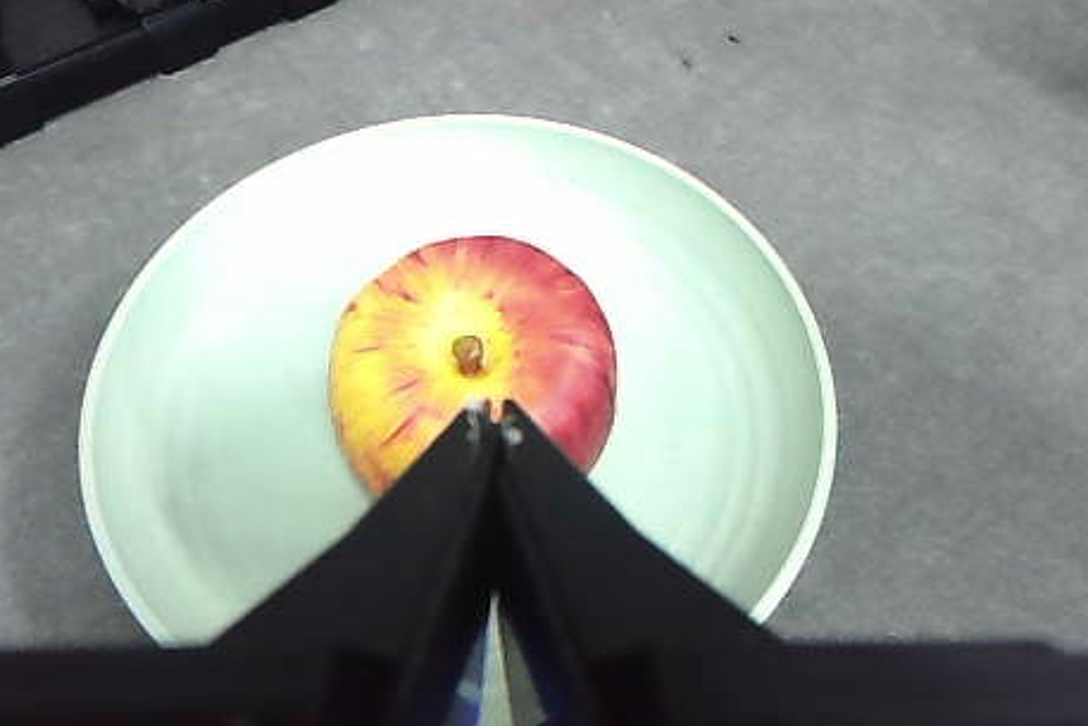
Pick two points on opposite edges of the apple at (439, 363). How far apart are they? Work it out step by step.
Physical size ~ 7.7 cm
Endpoints: (330, 376), (614, 343)
Apparent size = sqrt((614 - 330)**2 + (376 - 343)**2) = 286 px
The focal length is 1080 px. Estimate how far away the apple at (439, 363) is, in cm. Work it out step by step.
Distance from the camera = focal length * physical size / apparent size = 1080 * 7.7 / 286 = 29.1 cm
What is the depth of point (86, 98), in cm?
40.9
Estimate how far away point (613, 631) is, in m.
0.08
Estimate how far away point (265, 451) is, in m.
0.30
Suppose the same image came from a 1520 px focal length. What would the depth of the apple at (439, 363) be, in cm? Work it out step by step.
Distance from the camera = focal length * physical size / apparent size = 1520 * 7.7 / 286 = 40.9 cm
